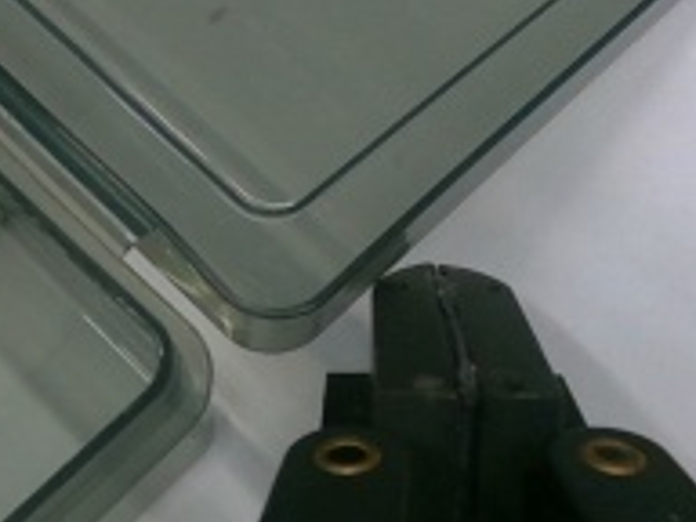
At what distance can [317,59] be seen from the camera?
0.427 feet

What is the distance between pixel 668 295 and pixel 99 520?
3.45 inches

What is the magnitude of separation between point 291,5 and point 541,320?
0.220 feet

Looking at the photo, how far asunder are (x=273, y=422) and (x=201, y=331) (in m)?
0.017

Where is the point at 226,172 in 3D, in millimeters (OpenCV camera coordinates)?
(-18, -13, 121)

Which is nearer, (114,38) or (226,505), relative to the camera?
(226,505)

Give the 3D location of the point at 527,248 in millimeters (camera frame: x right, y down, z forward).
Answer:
(28, -2, 120)

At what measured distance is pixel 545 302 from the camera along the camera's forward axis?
117mm

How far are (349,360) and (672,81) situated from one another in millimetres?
74

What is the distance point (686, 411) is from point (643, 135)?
0.148ft

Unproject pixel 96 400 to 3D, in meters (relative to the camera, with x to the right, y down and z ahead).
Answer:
(-0.035, 0.020, 0.111)

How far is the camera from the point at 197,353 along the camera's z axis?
110 mm

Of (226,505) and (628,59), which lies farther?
(628,59)

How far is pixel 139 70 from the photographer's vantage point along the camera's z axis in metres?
0.127

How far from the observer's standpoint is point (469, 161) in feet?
0.403

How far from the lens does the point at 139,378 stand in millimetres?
112

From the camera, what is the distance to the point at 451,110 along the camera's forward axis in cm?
12.6

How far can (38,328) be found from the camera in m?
0.114

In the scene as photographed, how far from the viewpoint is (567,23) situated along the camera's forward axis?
5.21 inches

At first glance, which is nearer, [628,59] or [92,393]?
[92,393]

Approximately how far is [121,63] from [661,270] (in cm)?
9.1
